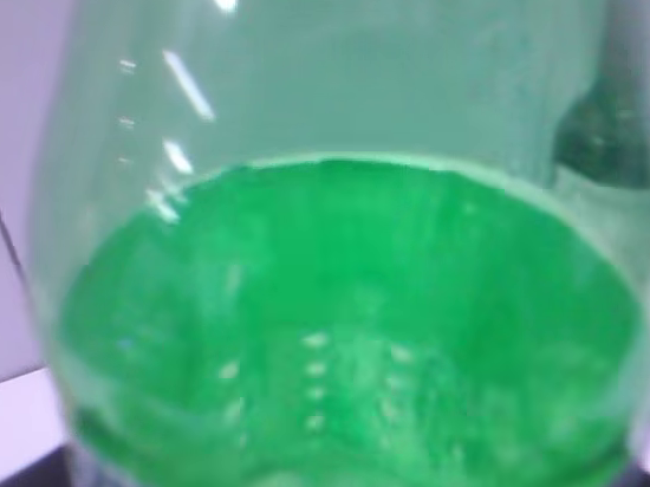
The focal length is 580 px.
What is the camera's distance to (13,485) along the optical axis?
70 mm

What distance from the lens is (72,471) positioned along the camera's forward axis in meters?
0.073

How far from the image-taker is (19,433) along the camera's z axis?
31.0 cm

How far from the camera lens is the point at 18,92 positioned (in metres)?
0.291

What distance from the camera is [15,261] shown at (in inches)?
12.87
